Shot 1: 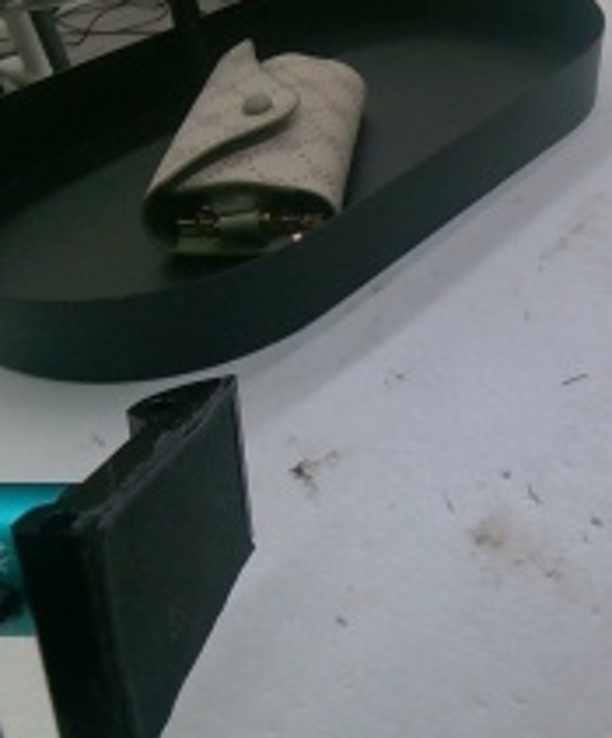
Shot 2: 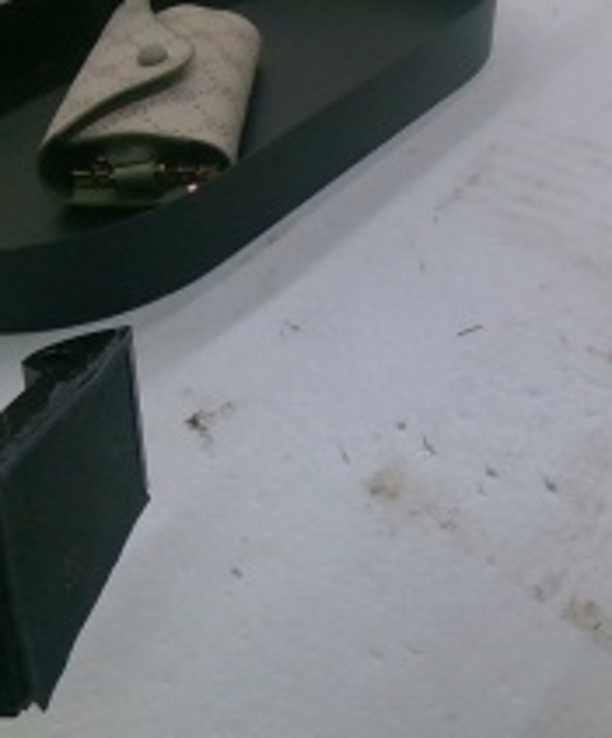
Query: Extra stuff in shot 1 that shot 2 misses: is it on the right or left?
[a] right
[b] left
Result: [b]
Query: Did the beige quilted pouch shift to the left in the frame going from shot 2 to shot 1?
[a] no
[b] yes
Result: [a]
